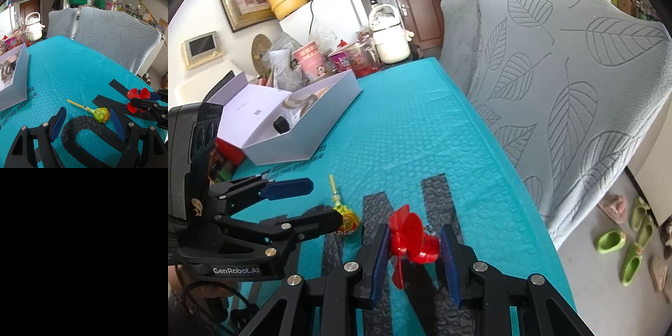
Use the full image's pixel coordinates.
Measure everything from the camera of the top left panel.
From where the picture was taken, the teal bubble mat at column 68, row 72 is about 7.8 in away.
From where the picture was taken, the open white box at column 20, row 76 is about 5.6 in away.
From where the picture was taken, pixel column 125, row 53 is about 12.1 in away.
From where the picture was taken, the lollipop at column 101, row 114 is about 4.6 in away.
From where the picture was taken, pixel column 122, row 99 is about 6.3 in away.
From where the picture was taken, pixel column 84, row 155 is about 3.6 in away.
